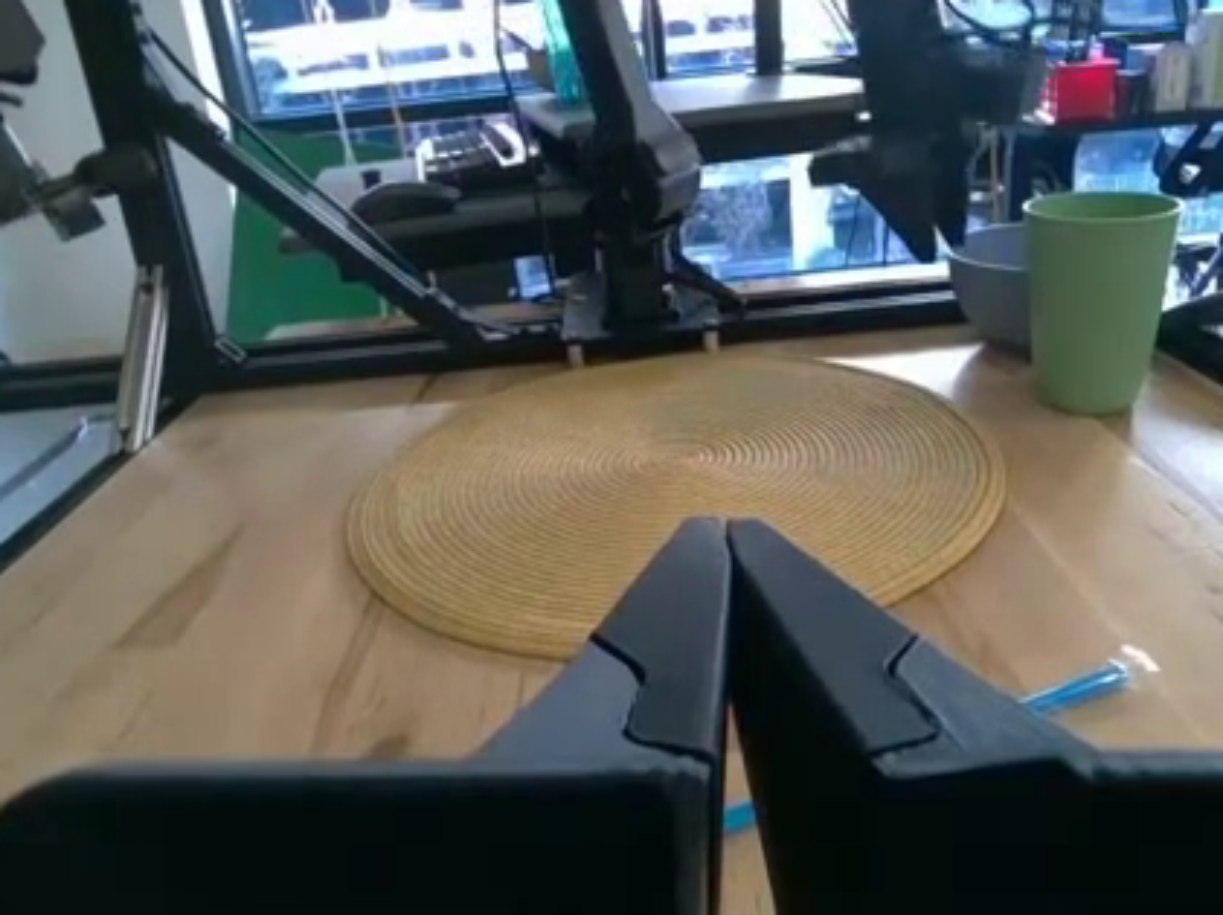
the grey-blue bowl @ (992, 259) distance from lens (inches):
27.1
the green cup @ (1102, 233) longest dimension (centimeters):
13.7
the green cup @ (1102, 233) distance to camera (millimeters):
521
